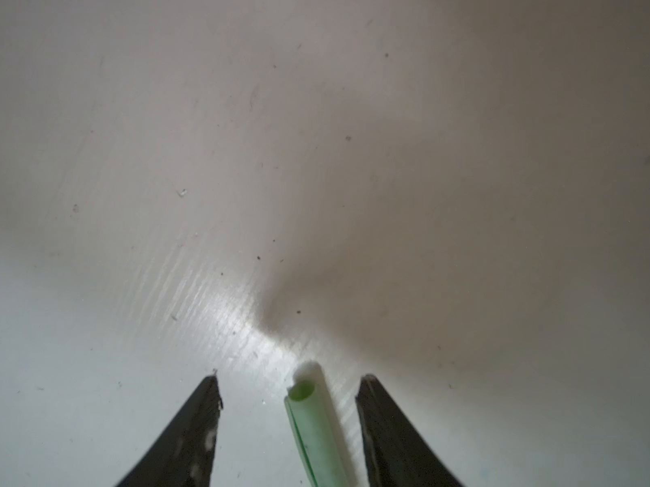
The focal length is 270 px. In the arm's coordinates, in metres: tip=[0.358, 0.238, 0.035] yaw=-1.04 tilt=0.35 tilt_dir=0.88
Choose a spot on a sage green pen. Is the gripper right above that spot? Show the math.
Sage green pen: at (309, 421)
Going straight down, the gripper lands at: (293, 349)
Offset right in the image ≈ 0.008 m
Offset up in the image ≈ -0.024 m
Image right, in the arm's axes = (cos(yaw), sin(yaw)) = (cos(-1.04), sin(-1.04)) = (0.506, -0.862)
Image up, in the arm's axes = (-sin(yaw), cos(yaw)) = (0.862, 0.506)
Move = offset right × image right + offset up × image up = 0.008 × (0.506, -0.862) + (-0.024) × (0.862, 0.506) = (-0.017, -0.019) m
New position = tip + move = (0.358, 0.238) + (-0.017, -0.019) = (0.341, 0.219) m
Length of the move = √((-0.017)² + (-0.019)²) = 0.025 m
Lined up (within 0.02 m)? 0.025 ≥ 0.02, so no
